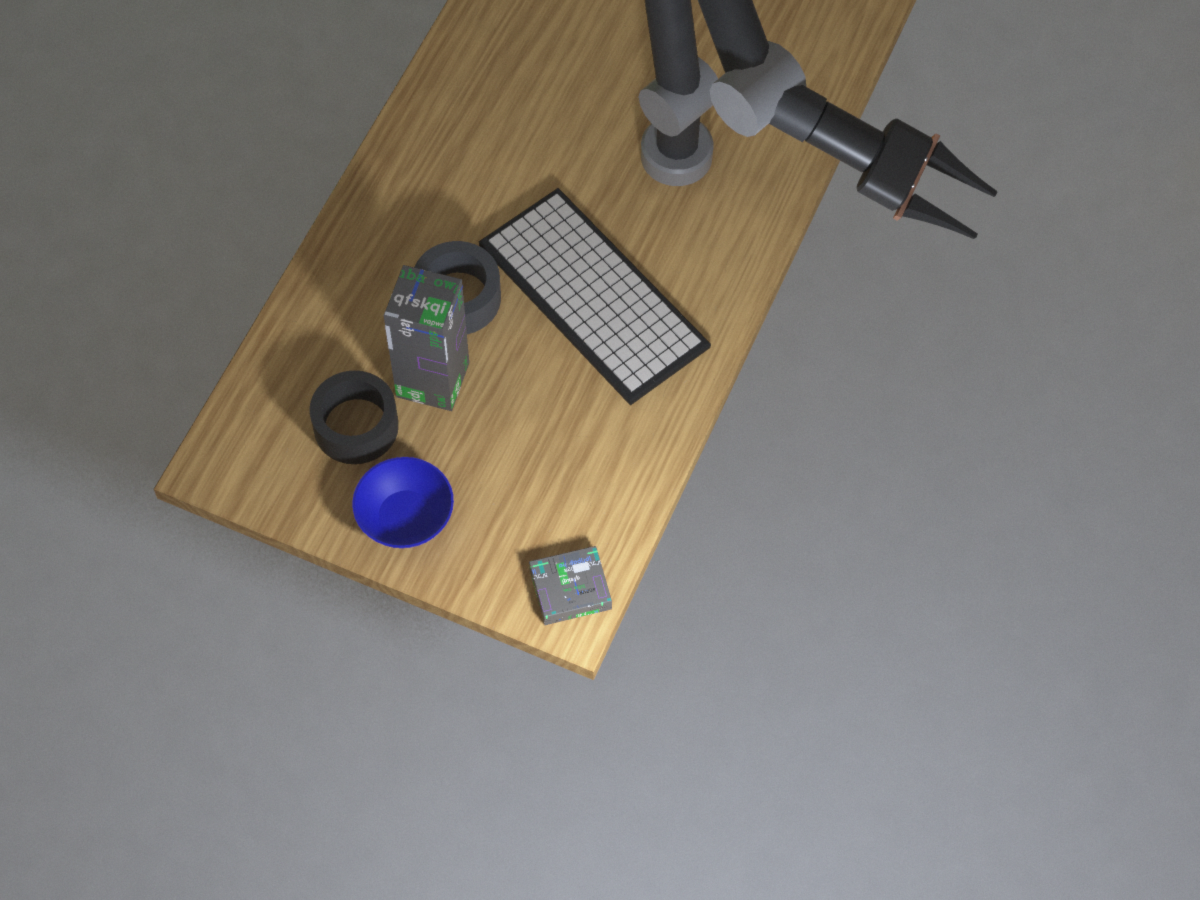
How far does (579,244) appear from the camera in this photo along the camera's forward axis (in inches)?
109.04

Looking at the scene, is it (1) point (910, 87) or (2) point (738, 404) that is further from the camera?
(1) point (910, 87)

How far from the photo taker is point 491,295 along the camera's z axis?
2697 millimetres

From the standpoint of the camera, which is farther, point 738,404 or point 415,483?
point 738,404

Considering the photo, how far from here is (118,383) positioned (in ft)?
11.399

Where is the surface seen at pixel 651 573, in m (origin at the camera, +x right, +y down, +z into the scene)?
(0.078, 0.188, 3.328)

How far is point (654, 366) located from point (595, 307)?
0.365ft

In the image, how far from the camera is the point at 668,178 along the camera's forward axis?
281.5 centimetres

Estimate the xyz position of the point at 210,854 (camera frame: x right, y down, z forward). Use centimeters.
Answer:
(-55.6, 57.7, 312.0)

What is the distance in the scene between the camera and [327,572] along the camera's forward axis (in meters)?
3.325

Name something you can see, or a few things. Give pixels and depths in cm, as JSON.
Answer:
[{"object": "box", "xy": [570, 585], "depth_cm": 254.1}]

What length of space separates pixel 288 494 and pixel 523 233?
456 mm

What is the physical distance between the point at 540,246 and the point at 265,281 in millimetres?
925

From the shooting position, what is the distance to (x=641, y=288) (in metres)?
2.740

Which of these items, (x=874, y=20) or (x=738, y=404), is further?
(x=738, y=404)

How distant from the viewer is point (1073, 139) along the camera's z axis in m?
3.706

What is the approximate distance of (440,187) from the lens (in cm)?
282.9

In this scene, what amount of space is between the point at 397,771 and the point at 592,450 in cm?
75.9
